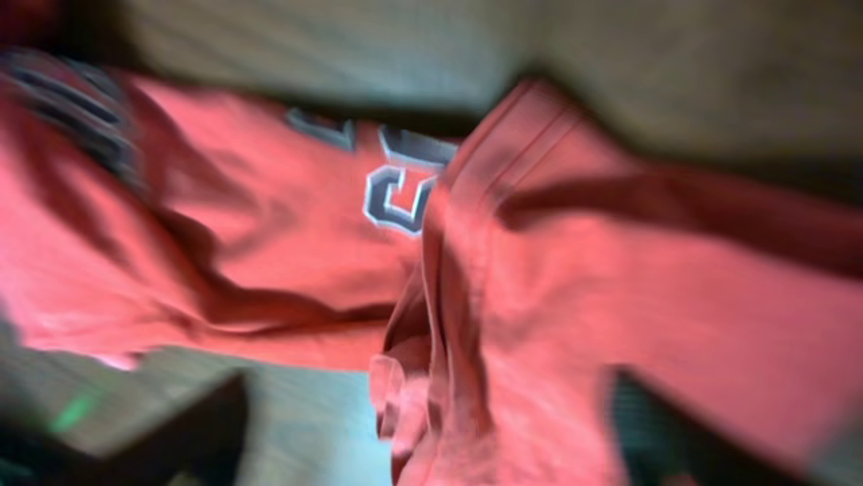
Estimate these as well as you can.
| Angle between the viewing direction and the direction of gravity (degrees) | 33° |
